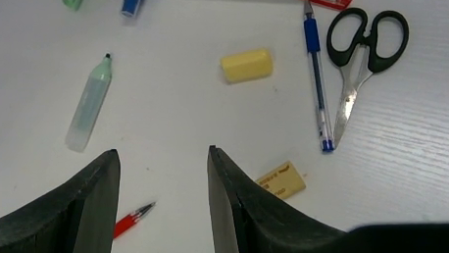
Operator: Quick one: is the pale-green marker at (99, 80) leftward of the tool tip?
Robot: yes
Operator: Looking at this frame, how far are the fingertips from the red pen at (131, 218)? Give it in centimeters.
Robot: approx. 20.9 cm
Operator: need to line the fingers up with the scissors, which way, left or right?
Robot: right
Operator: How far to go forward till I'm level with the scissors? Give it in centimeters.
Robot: approx. 13.3 cm
